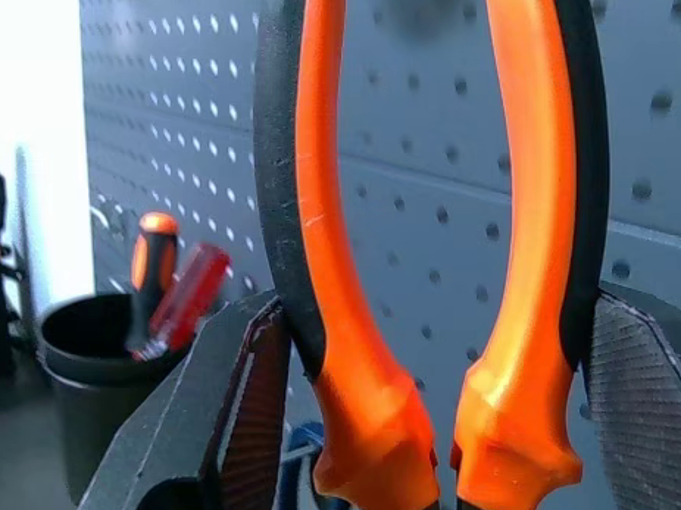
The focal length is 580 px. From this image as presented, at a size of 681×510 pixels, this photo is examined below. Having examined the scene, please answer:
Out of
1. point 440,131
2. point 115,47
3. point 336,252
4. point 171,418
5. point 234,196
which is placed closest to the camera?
point 171,418

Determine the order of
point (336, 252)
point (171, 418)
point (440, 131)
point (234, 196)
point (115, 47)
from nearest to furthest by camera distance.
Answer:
point (171, 418)
point (336, 252)
point (440, 131)
point (234, 196)
point (115, 47)

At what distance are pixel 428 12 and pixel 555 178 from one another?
0.172 meters

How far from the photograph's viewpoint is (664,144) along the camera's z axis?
0.169 m

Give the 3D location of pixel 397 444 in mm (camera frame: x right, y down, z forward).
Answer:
(9, 29, 86)

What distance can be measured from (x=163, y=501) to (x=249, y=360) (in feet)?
0.071

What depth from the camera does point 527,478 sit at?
8.5 cm

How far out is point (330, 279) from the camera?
8.8 centimetres

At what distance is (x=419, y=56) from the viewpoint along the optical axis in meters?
0.239

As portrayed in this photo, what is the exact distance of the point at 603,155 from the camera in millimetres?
84

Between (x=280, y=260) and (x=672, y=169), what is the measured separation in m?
0.139

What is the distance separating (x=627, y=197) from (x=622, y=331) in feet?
0.385

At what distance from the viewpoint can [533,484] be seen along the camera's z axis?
85mm

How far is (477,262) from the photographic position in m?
0.232

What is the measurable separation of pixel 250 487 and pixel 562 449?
48mm

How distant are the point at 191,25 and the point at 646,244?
334 millimetres

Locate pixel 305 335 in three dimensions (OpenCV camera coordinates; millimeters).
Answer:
(-5, 12, 89)

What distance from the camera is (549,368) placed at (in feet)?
0.279

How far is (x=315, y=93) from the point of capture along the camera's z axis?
0.283 ft

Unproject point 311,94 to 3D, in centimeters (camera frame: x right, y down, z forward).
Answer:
(-0.4, -2.4, 8.6)

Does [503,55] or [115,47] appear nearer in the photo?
[503,55]

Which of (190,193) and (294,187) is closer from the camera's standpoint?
(294,187)

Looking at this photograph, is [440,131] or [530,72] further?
[440,131]
